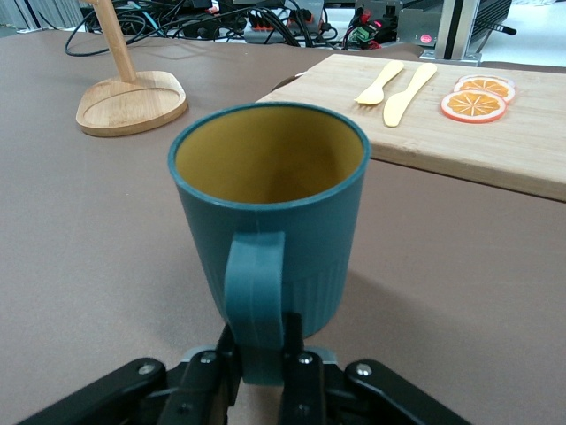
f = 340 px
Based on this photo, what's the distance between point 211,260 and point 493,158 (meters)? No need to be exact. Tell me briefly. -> From point 211,260 to point 493,158 it is 0.24m.
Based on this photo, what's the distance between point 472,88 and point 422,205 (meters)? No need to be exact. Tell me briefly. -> From point 472,88 to point 422,205 it is 0.19m.
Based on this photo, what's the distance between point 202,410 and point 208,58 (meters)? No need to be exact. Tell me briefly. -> From point 202,410 to point 208,58 it is 0.64m.
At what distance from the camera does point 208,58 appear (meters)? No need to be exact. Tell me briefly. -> Measured from the camera, point 208,58 is 0.62m away.
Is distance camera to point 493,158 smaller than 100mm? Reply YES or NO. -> NO
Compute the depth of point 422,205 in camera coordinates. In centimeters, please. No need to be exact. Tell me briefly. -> In camera coordinates, point 422,205 has a depth of 25cm.
